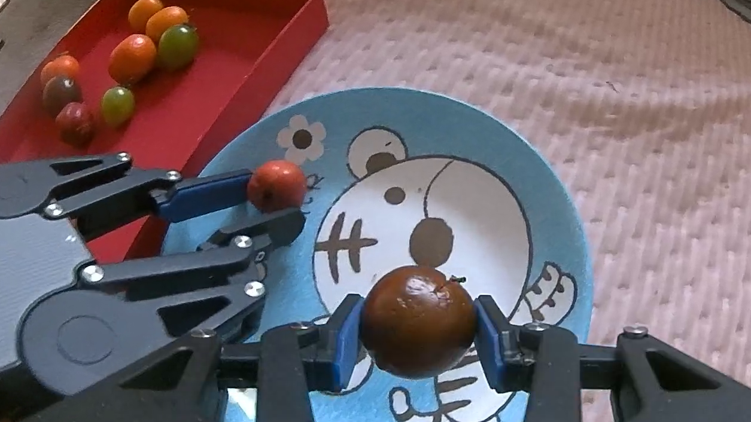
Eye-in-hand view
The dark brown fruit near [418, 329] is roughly 0.035 m across.
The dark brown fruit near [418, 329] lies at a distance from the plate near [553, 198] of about 0.108 m.
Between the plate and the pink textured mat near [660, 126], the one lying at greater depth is the pink textured mat.
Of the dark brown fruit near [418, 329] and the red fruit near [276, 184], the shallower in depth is the dark brown fruit.
